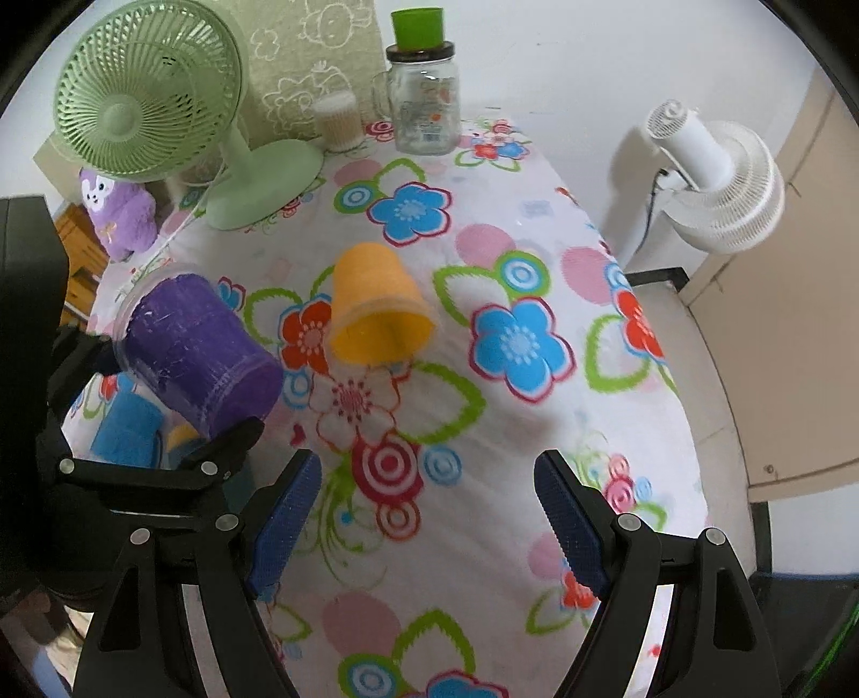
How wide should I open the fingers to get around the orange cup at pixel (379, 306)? ~6.3 centimetres
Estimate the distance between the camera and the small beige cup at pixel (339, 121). ~31.6 centimetres
